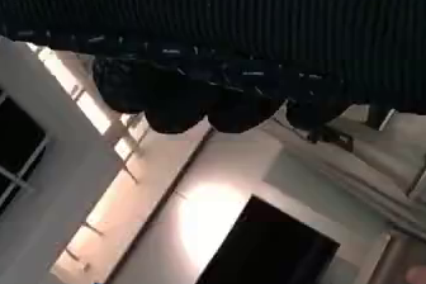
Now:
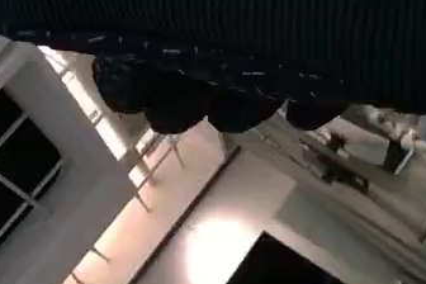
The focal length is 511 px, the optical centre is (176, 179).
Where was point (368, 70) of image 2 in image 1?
on the gripper
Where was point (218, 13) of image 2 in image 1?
on the gripper
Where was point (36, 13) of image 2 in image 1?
on the gripper
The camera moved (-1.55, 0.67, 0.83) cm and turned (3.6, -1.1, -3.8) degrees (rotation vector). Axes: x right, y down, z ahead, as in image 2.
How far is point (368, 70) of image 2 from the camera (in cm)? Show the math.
Same point in image 1: it moves with the camera, so can't triangulate
Depth by eye ≈ 6.3 cm
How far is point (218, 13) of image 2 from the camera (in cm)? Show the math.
Same point in image 1: it moves with the camera, so can't triangulate
Depth by eye ≈ 6.8 cm
